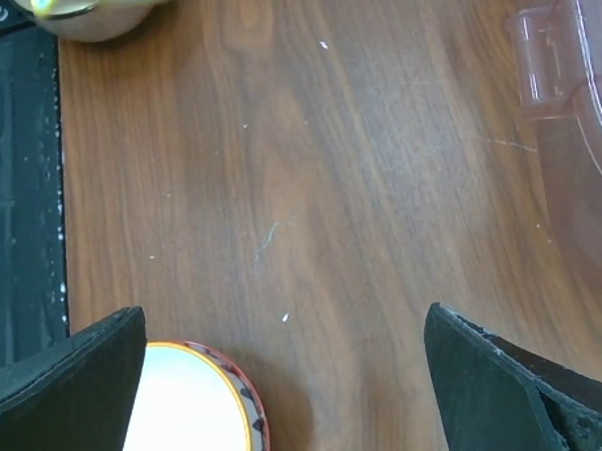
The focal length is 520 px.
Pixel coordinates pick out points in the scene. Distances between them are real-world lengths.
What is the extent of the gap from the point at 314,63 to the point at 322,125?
0.178 ft

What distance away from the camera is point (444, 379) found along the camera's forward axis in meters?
0.130

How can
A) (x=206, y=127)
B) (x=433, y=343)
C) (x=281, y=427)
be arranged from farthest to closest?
(x=206, y=127)
(x=281, y=427)
(x=433, y=343)

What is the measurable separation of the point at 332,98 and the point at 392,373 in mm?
204

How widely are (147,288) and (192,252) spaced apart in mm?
42

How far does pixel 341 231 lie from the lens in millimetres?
360

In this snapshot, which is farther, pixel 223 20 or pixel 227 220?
pixel 223 20

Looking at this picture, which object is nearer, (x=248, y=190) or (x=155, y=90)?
(x=248, y=190)

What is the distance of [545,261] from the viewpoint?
0.331 metres

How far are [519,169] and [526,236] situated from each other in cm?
4.7

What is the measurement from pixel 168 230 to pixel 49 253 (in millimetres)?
98

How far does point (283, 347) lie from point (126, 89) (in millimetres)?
252

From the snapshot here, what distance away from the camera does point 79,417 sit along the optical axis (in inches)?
3.98

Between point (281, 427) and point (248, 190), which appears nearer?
point (281, 427)

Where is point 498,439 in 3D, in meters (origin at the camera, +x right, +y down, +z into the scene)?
(0.038, 0.041, 0.097)

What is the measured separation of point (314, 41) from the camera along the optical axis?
0.414 meters

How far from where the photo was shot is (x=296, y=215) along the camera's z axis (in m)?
0.370

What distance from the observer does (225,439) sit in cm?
25.0

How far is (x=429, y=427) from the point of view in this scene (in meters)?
0.311

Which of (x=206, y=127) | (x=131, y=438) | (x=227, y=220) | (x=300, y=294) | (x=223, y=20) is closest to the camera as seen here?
(x=131, y=438)

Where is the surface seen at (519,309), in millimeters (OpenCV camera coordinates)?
(136, 53, 324)

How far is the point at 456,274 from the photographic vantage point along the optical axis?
33.7 centimetres

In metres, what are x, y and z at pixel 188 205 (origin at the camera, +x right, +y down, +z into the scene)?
(-0.084, -0.015, 0.388)
